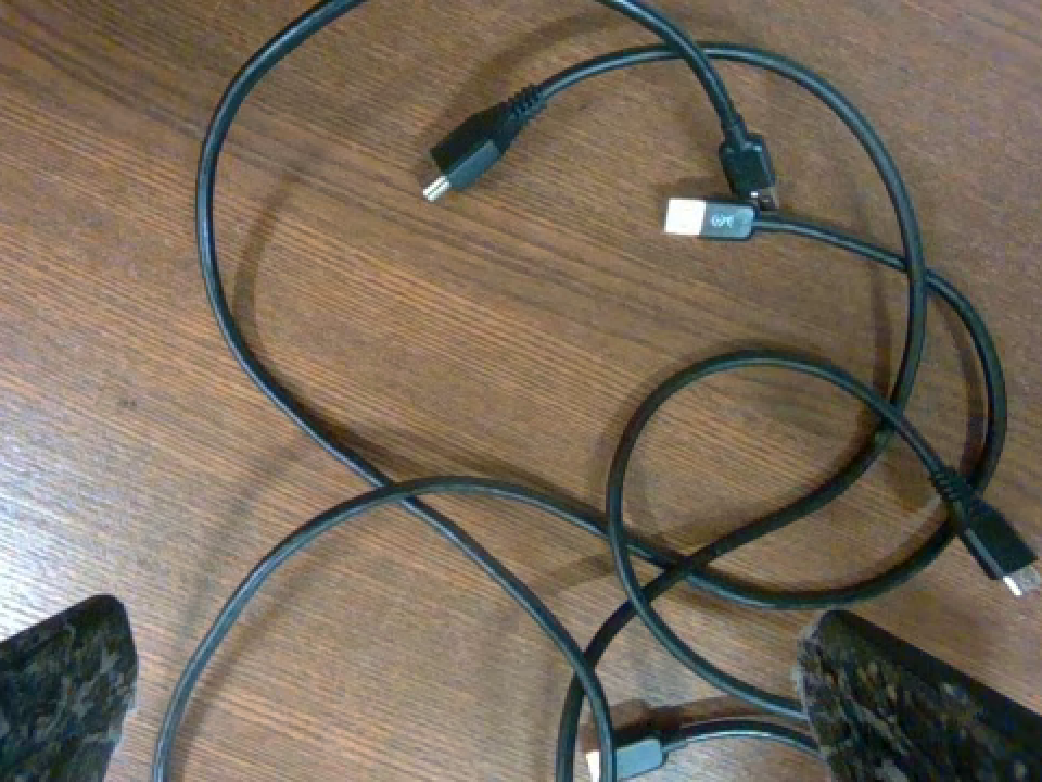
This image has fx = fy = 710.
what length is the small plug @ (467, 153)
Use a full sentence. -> The longest visible dimension of the small plug @ (467, 153) is 52 mm.
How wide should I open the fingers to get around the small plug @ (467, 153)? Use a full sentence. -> The span of the small plug @ (467, 153) from edge to edge is 19 mm.
